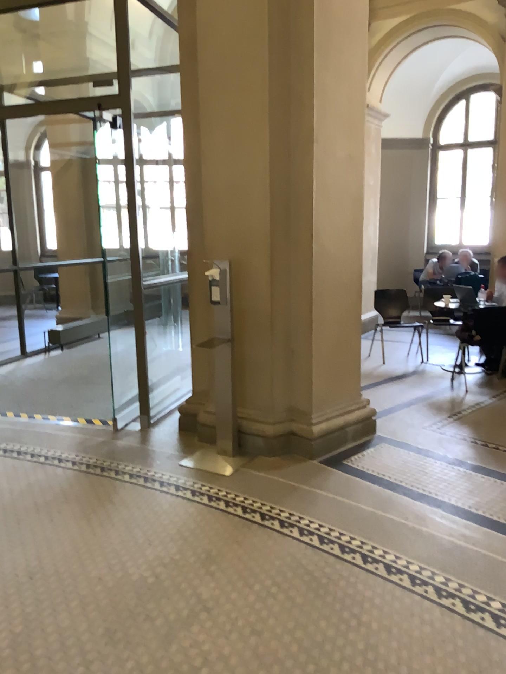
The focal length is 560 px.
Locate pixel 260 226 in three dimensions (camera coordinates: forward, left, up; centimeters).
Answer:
(366, -4, 71)

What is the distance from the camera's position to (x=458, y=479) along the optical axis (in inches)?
136

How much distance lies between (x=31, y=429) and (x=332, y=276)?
8.36 feet

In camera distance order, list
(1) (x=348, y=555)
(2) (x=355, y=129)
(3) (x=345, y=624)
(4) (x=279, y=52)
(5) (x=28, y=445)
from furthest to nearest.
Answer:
(5) (x=28, y=445) → (2) (x=355, y=129) → (4) (x=279, y=52) → (1) (x=348, y=555) → (3) (x=345, y=624)

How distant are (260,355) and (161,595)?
180cm

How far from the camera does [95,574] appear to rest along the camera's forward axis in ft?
8.38

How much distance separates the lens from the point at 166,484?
11.3 feet

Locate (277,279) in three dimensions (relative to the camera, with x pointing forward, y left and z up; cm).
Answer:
(376, -15, 38)

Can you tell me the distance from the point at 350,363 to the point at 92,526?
2062 mm

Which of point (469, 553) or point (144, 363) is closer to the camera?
point (469, 553)

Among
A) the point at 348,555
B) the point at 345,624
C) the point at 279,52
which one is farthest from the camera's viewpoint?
the point at 279,52

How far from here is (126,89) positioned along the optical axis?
3971 millimetres

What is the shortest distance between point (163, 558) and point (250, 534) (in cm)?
45

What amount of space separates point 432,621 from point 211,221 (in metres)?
2.73

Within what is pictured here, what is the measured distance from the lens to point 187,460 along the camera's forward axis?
379 cm

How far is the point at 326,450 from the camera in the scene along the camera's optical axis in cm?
388

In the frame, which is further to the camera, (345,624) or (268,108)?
(268,108)

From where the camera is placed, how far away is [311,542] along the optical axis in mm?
2764

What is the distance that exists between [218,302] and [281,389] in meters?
0.76

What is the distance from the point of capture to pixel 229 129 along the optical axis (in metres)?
3.67

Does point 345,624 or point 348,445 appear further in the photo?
point 348,445

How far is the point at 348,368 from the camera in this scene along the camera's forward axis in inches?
159

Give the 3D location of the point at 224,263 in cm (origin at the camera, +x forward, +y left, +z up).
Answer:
(367, 20, 47)
